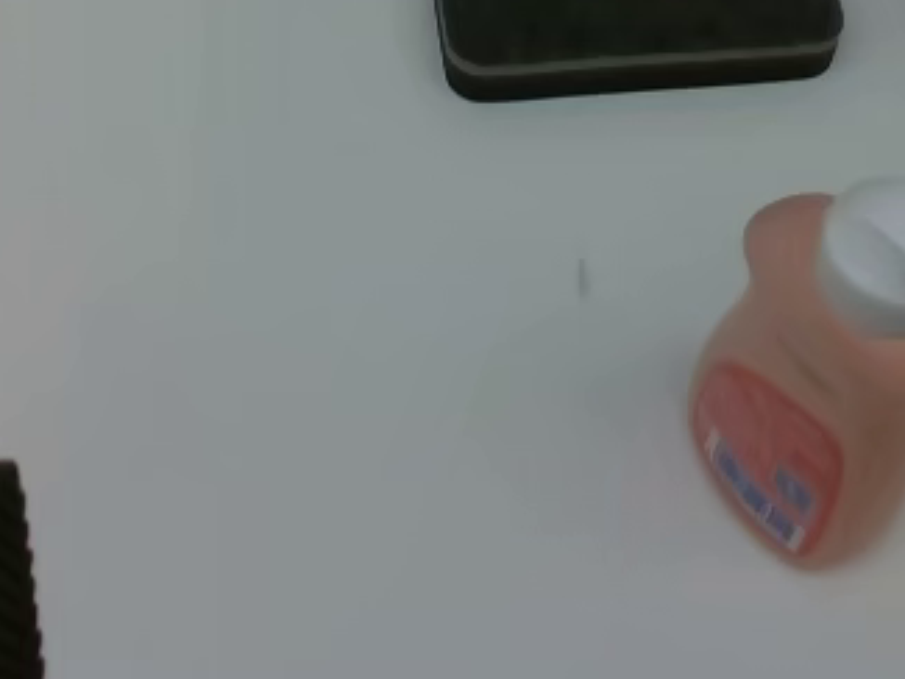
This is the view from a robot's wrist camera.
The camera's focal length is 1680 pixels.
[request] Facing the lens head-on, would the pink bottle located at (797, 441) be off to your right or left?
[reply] left
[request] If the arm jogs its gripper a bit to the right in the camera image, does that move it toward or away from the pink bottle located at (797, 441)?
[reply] toward
